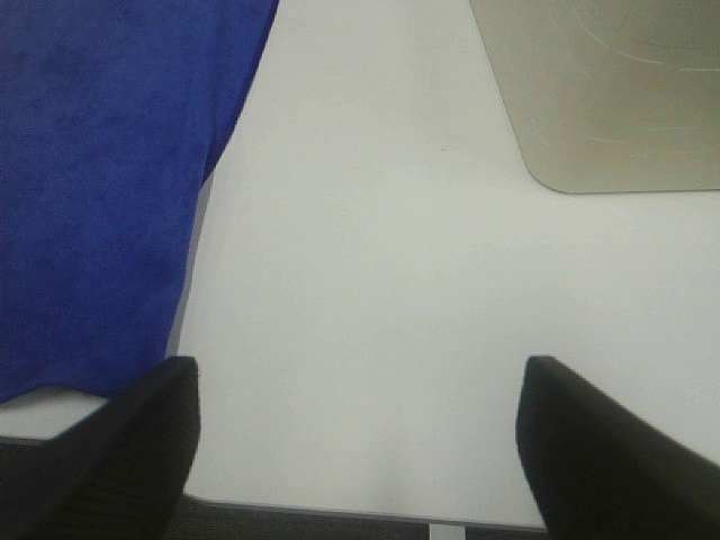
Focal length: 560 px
- how far away is the beige container at (608, 91) from the camera in this shot
Answer in meters. Not visible? Then just say missing.
= 0.354
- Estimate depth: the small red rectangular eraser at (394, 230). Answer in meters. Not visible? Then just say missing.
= missing
- Depth of the point at (411, 57) from the viewer, in meters?
= 0.511
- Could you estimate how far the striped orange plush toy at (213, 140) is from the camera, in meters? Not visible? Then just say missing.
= missing
